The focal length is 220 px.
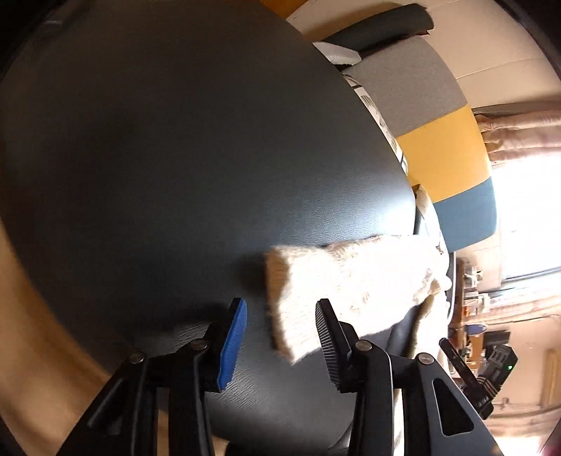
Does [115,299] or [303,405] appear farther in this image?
[303,405]

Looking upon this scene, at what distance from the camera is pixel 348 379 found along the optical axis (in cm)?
6.5

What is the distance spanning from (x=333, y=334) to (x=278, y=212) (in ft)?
0.353

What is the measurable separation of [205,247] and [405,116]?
1002 mm

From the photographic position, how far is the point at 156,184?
4.39 inches

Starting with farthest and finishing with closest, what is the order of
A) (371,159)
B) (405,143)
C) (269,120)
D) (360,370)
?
1. (405,143)
2. (371,159)
3. (269,120)
4. (360,370)

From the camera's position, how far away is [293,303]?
0.147 m

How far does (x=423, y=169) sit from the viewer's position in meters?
0.814

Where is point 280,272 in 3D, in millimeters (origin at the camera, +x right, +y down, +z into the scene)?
(1, 17, 142)

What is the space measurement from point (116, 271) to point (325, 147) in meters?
0.236

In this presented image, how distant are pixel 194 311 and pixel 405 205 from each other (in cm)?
42.0

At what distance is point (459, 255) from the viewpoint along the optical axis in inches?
49.84

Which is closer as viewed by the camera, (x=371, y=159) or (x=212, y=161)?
(x=212, y=161)

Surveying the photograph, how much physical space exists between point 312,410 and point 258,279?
0.445 feet

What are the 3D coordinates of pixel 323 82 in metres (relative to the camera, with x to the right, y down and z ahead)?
(0.072, -0.267, 0.274)

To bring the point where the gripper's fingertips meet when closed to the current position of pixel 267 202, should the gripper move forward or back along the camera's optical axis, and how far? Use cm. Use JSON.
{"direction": "forward", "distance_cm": 3.2}

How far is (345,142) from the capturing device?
10.48 inches

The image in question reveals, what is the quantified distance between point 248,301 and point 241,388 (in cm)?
6.2

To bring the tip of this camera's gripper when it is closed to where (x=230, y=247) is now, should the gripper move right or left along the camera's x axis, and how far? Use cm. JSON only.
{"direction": "left", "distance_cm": 3.2}

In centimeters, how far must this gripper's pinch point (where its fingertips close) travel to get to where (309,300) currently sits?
3.3

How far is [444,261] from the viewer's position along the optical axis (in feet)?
2.919

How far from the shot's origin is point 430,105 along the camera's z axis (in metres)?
0.612

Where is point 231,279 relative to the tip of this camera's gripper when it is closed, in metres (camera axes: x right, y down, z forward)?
(-0.030, -0.014, 0.003)

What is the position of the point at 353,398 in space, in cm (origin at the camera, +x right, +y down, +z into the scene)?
(8.5, 17.3, 19.3)

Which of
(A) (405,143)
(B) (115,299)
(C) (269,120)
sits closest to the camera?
(B) (115,299)

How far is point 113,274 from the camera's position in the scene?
0.090 meters
